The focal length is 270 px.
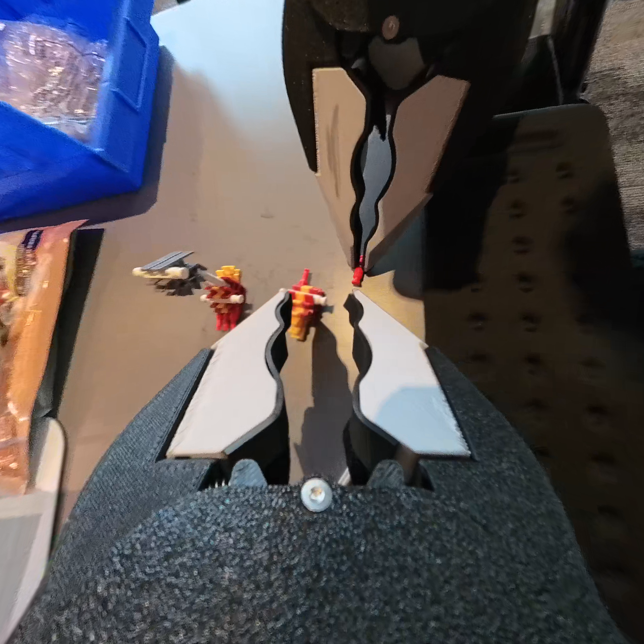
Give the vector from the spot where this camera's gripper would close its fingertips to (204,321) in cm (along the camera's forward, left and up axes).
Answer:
(6.8, 9.6, -1.5)

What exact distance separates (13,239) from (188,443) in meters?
0.374

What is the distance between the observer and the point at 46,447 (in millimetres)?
237

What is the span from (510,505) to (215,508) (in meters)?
0.057

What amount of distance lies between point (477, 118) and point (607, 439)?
0.151 metres

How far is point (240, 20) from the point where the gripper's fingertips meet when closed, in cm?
31.9

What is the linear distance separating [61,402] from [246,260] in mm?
216

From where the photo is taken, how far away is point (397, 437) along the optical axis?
0.065 meters

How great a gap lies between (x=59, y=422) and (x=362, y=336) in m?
0.299

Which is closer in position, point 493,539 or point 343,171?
point 493,539

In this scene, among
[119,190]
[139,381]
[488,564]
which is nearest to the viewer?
[488,564]

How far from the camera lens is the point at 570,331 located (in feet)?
0.441

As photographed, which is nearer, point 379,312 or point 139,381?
point 379,312

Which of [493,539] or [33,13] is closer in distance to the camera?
[493,539]

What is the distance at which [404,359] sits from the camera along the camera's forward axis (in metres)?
0.089

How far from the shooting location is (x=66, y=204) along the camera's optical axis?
28.7cm

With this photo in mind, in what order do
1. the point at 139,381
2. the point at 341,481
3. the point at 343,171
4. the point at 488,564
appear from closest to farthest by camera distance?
the point at 488,564 < the point at 343,171 < the point at 341,481 < the point at 139,381

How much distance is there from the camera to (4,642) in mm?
160

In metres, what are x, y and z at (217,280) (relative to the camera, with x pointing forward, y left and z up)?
(0.187, 0.072, 0.029)

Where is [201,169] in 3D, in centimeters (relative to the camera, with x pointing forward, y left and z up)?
(24.9, 11.1, 14.1)

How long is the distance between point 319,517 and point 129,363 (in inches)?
9.70

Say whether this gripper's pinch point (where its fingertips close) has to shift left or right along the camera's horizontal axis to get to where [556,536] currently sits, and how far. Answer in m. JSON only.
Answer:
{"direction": "right", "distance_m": 0.042}

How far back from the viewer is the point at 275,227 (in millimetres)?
217

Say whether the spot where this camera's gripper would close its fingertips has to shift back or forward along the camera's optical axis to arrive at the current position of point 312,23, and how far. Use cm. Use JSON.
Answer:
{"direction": "back", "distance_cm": 4.6}

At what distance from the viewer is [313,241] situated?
0.205 meters

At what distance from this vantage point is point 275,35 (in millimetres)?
253

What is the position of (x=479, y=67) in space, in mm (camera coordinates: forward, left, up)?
(97, -57, 91)
